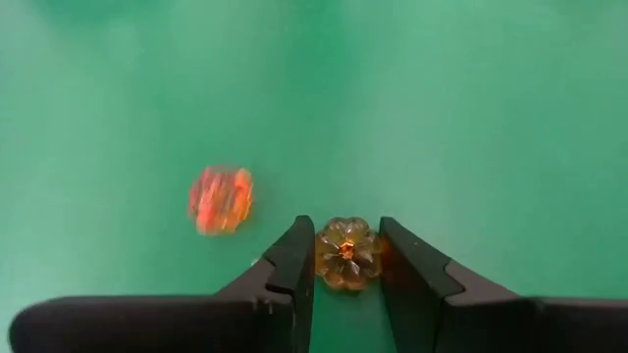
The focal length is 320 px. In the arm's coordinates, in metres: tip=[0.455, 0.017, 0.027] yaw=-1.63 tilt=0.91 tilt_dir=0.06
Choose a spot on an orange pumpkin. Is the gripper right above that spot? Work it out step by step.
Orange pumpkin: at (345, 252)
Spot straight below the gripper: (350, 233)
Offset right in the picture ≈ -0.002 m
Offset up in the picture ≈ -0.006 m
Picture right, in the arm's axes = (cos(yaw), sin(yaw)) = (cos(-1.63), sin(-1.63)) = (-0.059, -0.998)
Picture up, in the arm's axes = (-sin(yaw), cos(yaw)) = (0.998, -0.059)
Move = offset right · picture right + offset up · picture up = -0.002 · (-0.059, -0.998) + (-0.006) · (0.998, -0.059) = (-0.006, 0.002) m
Goal = tip + move = (0.455, 0.017) + (-0.006, 0.002) = (0.449, 0.019) m
Length of the move = √((-0.006)² + 0.002²) = 0.006 m
Lined up (within 0.02 m)? 0.006 < 0.02, so yes
